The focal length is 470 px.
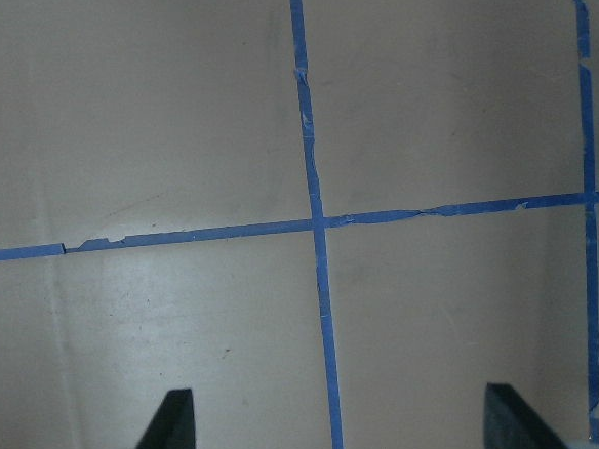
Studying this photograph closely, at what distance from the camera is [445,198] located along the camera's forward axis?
1.362 feet

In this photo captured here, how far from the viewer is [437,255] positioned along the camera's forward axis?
1.384 ft

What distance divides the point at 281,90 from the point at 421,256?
0.191 m

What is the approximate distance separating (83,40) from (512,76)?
0.368 metres

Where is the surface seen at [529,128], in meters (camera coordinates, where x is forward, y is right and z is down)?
(0.404, 0.198, -0.082)

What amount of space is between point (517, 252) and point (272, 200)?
0.223 meters

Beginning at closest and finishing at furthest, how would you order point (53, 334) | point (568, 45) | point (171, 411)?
point (171, 411)
point (568, 45)
point (53, 334)

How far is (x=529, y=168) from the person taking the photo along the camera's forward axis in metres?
0.409

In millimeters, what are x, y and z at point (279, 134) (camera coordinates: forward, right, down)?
(413, -17, -78)

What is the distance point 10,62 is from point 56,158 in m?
0.091

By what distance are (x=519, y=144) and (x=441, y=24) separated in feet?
0.401

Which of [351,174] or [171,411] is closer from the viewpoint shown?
[171,411]

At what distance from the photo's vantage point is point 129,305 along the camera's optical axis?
438mm

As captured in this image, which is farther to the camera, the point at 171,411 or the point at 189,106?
the point at 189,106

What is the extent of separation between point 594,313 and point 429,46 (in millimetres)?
279

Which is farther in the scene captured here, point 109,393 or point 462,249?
point 109,393

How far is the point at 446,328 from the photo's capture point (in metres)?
0.430

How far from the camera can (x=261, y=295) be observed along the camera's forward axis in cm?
43.3

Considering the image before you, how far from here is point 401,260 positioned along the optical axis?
42.4cm

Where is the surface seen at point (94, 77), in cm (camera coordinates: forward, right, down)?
(41.3, -17.8, -12.8)

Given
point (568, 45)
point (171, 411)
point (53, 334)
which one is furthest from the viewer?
point (53, 334)

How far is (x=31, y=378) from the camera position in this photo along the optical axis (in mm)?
451

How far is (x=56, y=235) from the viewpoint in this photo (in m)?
0.432
